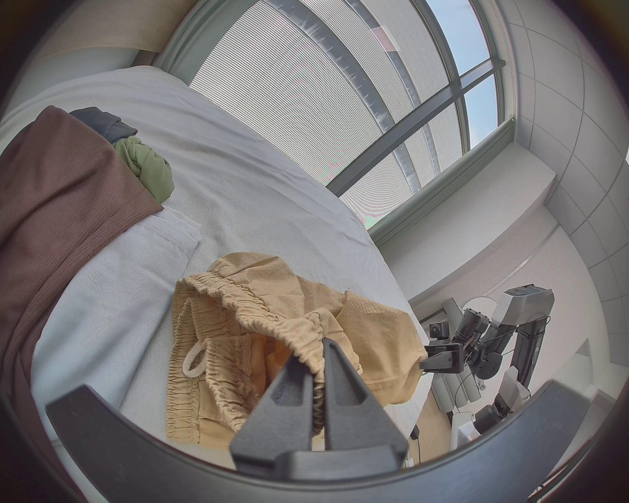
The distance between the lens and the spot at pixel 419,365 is 20 centimetres.
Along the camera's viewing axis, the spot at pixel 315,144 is 118 centimetres out.
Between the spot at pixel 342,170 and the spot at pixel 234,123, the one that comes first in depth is the spot at pixel 234,123.
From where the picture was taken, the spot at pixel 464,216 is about 160 centimetres away.
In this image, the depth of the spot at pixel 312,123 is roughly 104 centimetres.
